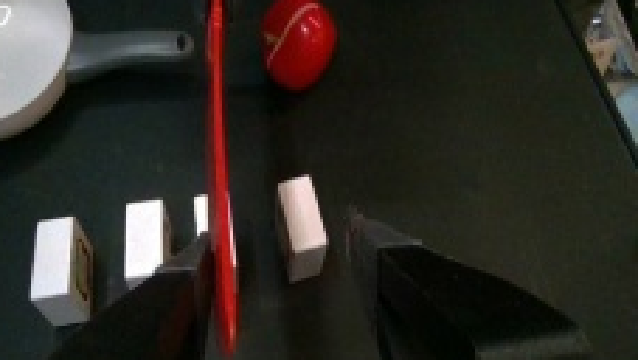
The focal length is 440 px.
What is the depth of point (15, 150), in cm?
34.5
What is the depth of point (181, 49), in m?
0.36
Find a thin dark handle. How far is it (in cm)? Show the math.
Location: (130, 46)
Opposite edges: (68, 57), (186, 57)
Apparent span = 186 - 68 = 118 px
True span ≈ 9.5 cm
Distance = focal length * true span / apparent span = 440 * 9.5 / 118 = 35.4 cm
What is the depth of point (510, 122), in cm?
36.9
